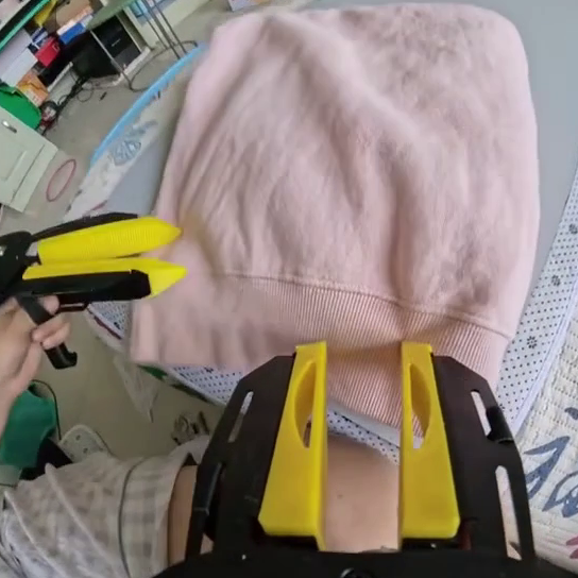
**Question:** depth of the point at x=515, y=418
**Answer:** ~15.9 cm

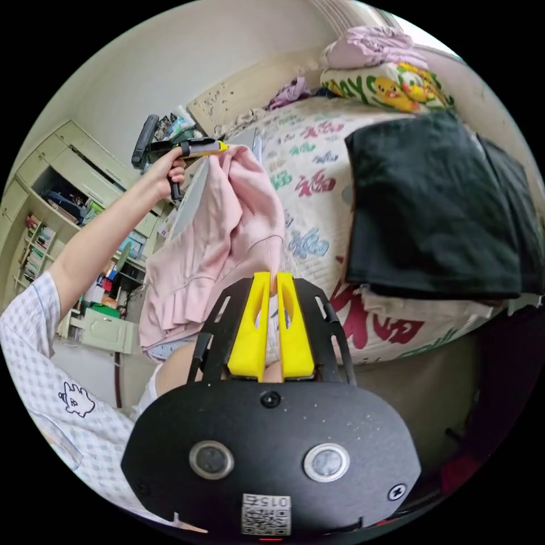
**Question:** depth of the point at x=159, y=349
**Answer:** ~39.2 cm

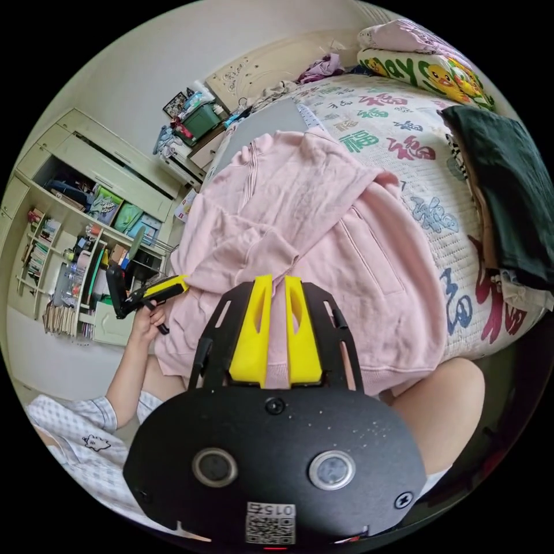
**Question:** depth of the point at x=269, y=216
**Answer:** ~29.9 cm

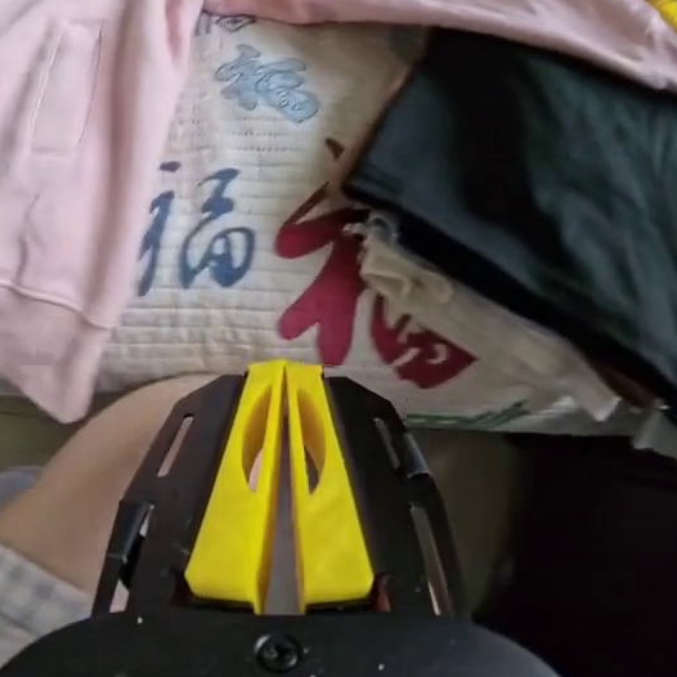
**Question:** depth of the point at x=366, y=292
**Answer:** ~25.5 cm

